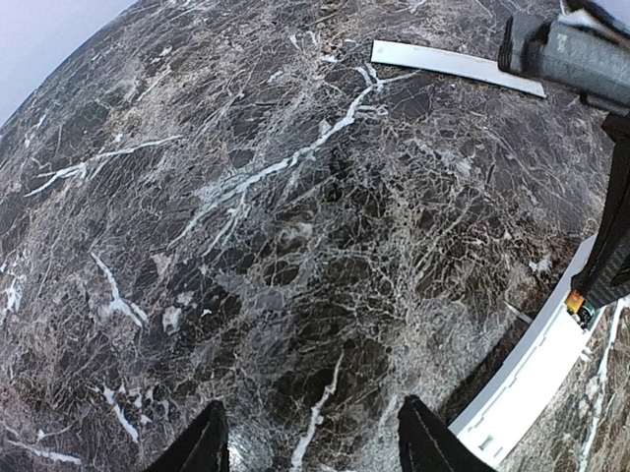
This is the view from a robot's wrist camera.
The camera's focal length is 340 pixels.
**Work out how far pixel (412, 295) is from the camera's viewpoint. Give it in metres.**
Around 0.173 metres.

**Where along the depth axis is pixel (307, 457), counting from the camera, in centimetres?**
About 14.7 centimetres.

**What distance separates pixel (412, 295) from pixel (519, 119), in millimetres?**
Looks like 163 millimetres.

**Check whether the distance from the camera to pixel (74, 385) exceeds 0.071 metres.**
yep

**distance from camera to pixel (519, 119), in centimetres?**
I'd estimate 21.0 centimetres.

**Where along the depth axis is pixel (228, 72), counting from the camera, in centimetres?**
The camera is 25.3 centimetres from pixel (228, 72).

